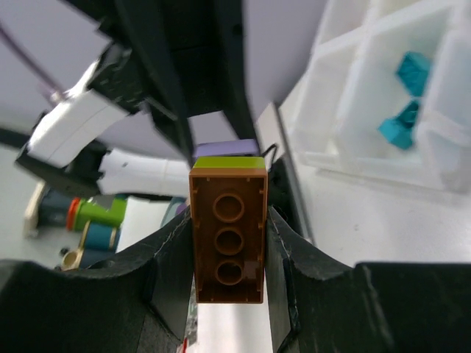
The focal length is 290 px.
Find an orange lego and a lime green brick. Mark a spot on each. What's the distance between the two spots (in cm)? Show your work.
Orange lego: at (228, 185), depth ≈ 12.3 cm
Lime green brick: at (204, 162), depth ≈ 13.5 cm
Gap in the image plane ≈ 1.6 cm
Depth gap = 13.5 − 12.3 = 1.2 cm
Straight-line distance = √(gap in the image plane² + depth gap²) = √(1.6² + 1.2²) = 2.0 cm
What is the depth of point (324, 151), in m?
0.486
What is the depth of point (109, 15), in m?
0.161
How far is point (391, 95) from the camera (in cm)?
37.8
